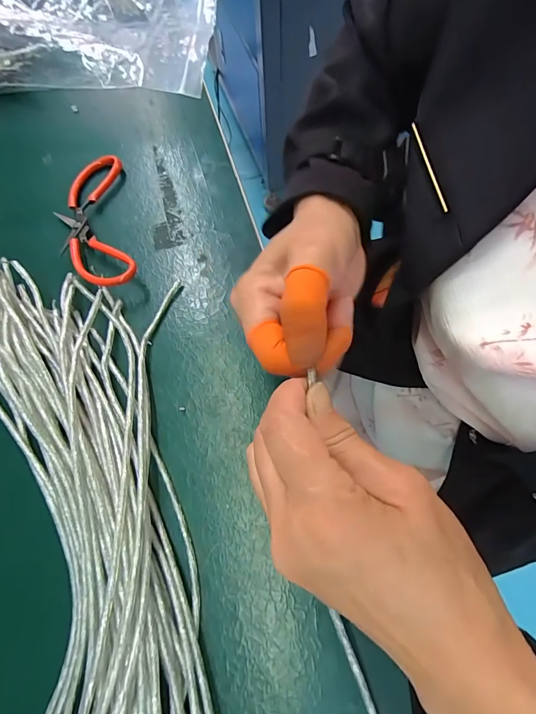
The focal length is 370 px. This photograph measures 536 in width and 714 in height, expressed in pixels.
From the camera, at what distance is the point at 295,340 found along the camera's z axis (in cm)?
16.7

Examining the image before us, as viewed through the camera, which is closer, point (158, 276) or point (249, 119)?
point (158, 276)

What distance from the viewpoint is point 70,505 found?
24.0 centimetres

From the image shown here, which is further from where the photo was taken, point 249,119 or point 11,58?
point 249,119

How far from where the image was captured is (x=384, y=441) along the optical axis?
44.0 centimetres

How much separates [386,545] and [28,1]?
58.2 centimetres

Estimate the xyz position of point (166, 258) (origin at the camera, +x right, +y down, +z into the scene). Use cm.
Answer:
(-9.0, -8.7, 32.5)

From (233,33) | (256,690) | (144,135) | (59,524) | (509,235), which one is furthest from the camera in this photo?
(233,33)

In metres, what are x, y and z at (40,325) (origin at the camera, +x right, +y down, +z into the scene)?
(-0.181, -0.025, 0.292)

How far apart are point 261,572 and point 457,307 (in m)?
0.208

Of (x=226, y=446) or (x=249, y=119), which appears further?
(x=249, y=119)

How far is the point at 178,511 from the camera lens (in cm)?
25.7

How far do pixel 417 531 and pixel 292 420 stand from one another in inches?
2.28

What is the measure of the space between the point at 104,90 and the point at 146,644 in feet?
1.486

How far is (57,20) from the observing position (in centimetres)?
38.0

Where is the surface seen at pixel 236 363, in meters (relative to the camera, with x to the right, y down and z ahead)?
(-0.025, 0.005, 0.292)

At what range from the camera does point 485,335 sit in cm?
19.7

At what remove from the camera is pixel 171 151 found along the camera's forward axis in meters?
0.365

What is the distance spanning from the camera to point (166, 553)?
24.4cm

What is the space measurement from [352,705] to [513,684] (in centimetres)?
14.7

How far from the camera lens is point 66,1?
0.391 metres

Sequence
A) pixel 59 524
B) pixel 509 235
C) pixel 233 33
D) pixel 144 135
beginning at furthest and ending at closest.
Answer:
1. pixel 233 33
2. pixel 144 135
3. pixel 59 524
4. pixel 509 235

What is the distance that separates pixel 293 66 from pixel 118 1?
1.884 feet
